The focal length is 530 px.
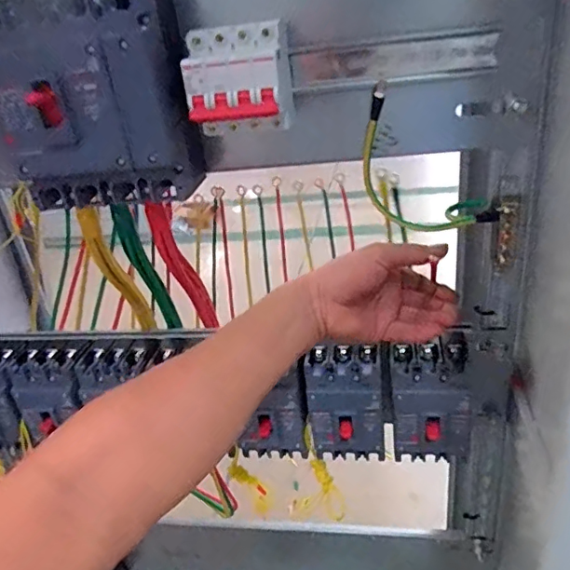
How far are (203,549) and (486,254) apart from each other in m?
1.135

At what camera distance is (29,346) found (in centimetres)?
61.2

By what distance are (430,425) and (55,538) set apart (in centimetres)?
34.8

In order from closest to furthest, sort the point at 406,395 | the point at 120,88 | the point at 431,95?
the point at 120,88, the point at 431,95, the point at 406,395

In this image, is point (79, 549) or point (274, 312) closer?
point (79, 549)

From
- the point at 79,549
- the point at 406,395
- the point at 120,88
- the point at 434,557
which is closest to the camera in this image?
the point at 79,549

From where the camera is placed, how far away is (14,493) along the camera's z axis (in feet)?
1.014

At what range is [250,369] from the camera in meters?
0.409

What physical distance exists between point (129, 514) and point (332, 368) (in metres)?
0.255

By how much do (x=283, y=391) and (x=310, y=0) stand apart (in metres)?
0.357

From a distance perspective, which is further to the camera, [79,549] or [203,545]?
[203,545]

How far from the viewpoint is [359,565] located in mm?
1254

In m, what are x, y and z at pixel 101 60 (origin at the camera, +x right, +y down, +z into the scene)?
(-0.134, -0.165, 0.385)

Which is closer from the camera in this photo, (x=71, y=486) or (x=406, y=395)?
(x=71, y=486)

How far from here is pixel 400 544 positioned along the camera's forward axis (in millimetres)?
1239

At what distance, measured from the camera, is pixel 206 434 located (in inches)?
14.46

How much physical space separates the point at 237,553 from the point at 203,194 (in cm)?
104.3

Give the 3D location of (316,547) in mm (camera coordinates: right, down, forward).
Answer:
(77, 646, 1294)

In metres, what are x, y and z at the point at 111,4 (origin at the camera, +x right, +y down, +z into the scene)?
(-0.126, -0.204, 0.382)

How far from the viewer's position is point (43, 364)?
587mm

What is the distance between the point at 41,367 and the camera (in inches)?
23.11

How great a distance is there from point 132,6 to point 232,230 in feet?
0.959

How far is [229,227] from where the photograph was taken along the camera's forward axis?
628mm
